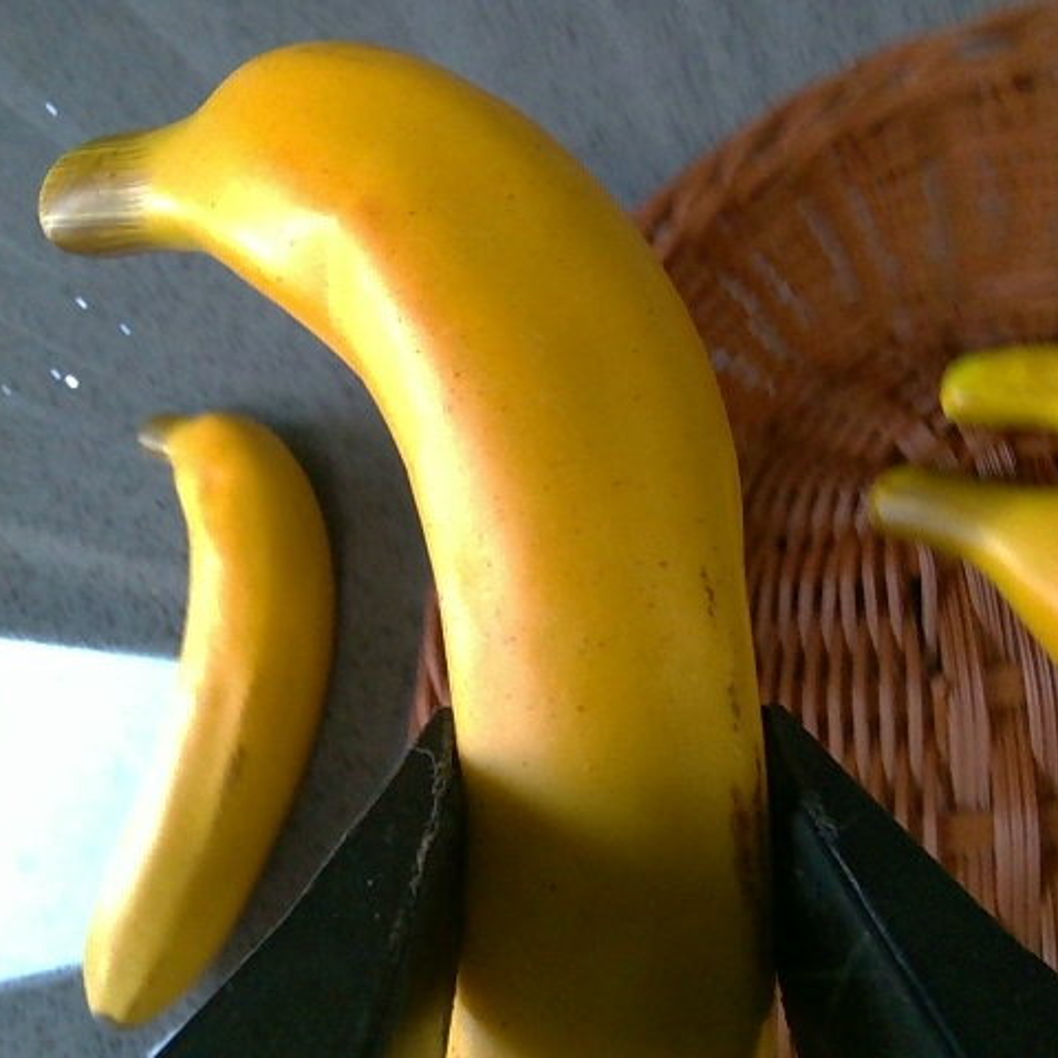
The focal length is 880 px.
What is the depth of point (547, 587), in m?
0.082
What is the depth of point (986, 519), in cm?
17.3
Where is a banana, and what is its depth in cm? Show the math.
Pixel: (258, 633)
Edge pixels: (188, 986), (250, 421)
Size in the image = sqrt((250 - 188)^2 + (986 - 421)^2) = 568 px
Physical size ≈ 16.7 cm
Distance from the camera = focal length * physical size / size in the image = 880 * 16.7 / 568 = 25.9 cm
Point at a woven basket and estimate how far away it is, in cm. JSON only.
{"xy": [1021, 175], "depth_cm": 17.7}
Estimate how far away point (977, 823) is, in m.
0.180
